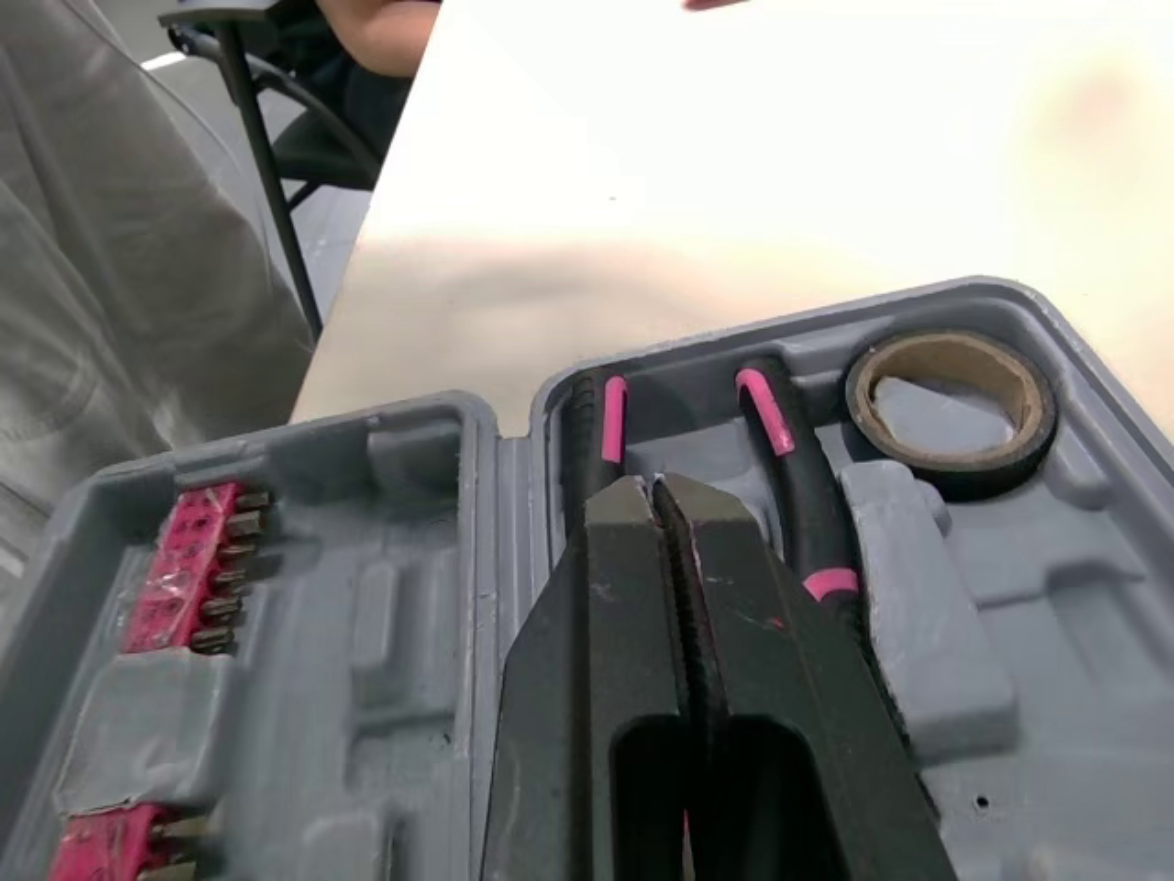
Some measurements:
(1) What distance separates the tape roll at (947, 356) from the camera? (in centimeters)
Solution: That's 16.4 cm.
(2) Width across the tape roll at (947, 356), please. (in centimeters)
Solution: Looks like 4.3 cm.
